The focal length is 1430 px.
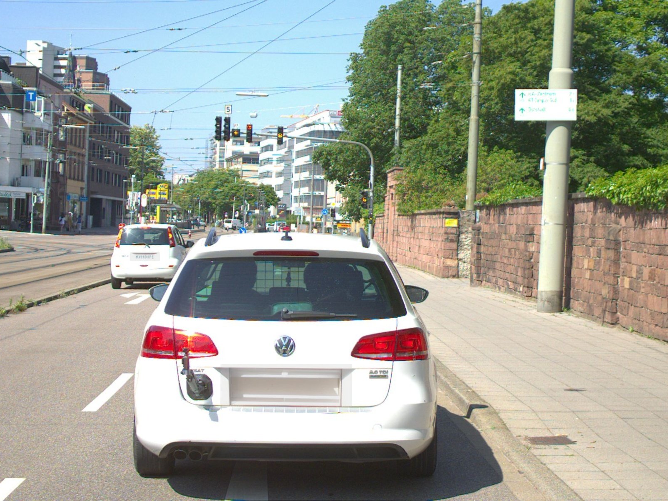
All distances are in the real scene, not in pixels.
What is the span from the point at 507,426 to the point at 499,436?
0.33 meters

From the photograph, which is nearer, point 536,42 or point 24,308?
point 24,308

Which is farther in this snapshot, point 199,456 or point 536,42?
point 536,42

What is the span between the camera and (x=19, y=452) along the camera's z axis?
9.20 metres

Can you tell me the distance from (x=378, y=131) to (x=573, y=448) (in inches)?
2611

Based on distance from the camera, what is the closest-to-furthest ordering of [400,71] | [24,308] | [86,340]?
[86,340], [24,308], [400,71]

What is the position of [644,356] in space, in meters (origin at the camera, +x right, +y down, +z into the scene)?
(3.42, 1.16, 15.82)

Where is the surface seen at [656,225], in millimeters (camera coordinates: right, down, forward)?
(4266, -325, 19005)

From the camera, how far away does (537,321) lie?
2057 cm

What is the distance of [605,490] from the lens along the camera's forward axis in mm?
8104

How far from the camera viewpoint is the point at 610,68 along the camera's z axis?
63519 mm

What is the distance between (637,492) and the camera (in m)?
8.04

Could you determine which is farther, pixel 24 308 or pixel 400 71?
pixel 400 71

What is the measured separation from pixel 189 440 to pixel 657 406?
5.39 metres

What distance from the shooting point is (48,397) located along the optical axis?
12061mm

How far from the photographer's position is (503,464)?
29.9 feet

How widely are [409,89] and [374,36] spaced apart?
7774 millimetres

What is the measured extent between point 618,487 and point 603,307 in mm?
14042

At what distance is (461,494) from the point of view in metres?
7.93

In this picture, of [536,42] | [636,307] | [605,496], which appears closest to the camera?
[605,496]

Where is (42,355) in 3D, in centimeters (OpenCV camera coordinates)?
(-319, 115, 1564)

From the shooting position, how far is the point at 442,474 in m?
7.73

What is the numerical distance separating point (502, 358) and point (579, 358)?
849 millimetres
